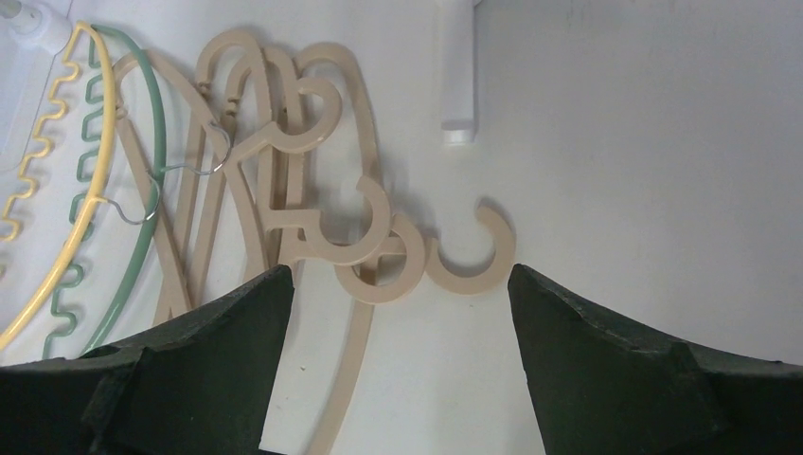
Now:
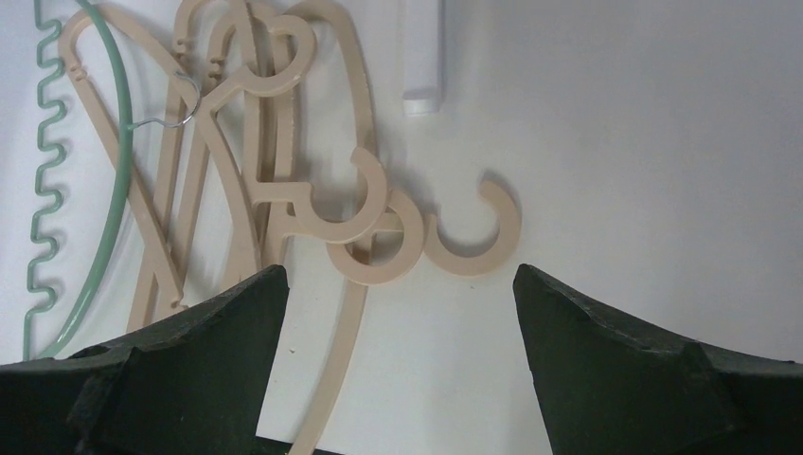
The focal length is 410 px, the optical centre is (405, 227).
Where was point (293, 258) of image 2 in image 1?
[303, 281]
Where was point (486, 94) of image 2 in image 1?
[481, 126]
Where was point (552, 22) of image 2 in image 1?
[540, 60]
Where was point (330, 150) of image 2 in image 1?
[337, 179]
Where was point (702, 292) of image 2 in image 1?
[688, 306]
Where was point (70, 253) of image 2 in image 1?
[94, 281]
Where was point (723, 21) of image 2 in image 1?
[695, 57]
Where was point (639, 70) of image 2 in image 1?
[621, 102]
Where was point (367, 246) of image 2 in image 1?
[373, 268]
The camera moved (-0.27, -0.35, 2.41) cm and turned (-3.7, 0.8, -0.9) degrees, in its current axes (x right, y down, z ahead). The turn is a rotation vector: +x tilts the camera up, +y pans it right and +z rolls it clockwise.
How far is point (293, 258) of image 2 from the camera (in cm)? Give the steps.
In image 1: (303, 281)
Lens distortion: small
With the camera's turn undone = (303, 281) rotated by (3.7, -0.8, 0.9) degrees = (297, 253)
Parallax in y = 253 − 258 = -5 px, too small to triangulate
Depth by eye ≈ 34.3 cm
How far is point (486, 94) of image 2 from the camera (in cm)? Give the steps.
In image 1: (481, 126)
Lens distortion: small
With the camera's turn undone = (481, 126) rotated by (3.7, -0.8, 0.9) degrees = (478, 99)
Parallax in x = 478 − 486 = -8 px, too small to triangulate
Depth by eye ≈ 34.1 cm
